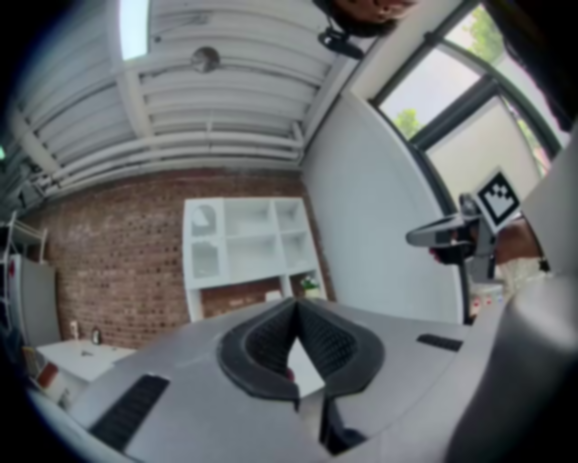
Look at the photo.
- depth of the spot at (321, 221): 156 cm
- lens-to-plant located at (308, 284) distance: 105 cm
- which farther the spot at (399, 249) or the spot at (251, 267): the spot at (251, 267)
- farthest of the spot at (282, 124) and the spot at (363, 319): the spot at (282, 124)
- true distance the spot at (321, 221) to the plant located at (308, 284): 77 cm
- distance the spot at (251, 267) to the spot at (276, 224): 43 cm
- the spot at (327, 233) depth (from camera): 149 cm
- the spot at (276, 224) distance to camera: 110 cm
